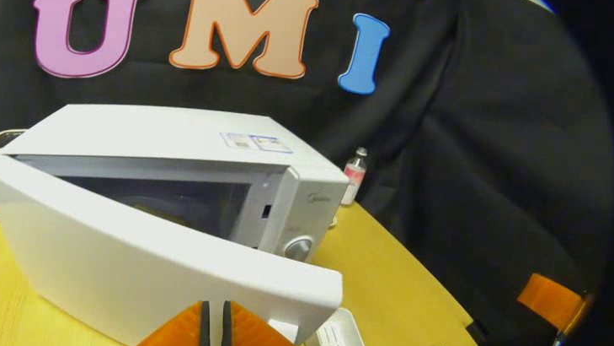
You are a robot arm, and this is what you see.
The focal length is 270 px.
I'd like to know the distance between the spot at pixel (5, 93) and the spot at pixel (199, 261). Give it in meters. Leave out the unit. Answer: 0.747
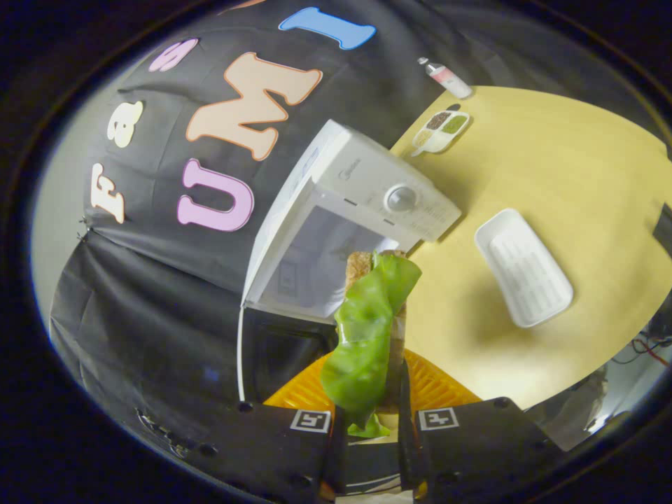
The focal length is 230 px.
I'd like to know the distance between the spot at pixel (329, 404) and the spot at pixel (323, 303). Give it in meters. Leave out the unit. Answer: 0.477
